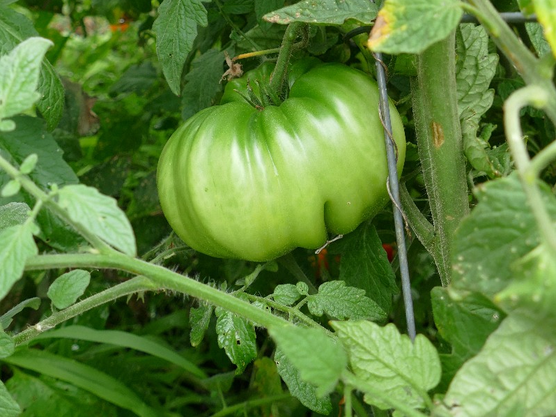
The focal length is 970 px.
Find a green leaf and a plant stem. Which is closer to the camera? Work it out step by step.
Green leaf: at (124, 344), depth ≈ 51.4 cm
Plant stem: at (440, 111), depth ≈ 36.8 cm
Comparison: 36.8 < 51.4
Answer: plant stem
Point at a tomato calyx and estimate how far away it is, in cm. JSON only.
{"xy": [262, 94], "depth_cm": 43.7}
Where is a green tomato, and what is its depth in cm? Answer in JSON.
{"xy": [278, 168], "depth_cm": 39.8}
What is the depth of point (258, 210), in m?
0.40
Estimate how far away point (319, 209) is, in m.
0.40
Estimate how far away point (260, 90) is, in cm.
43.8
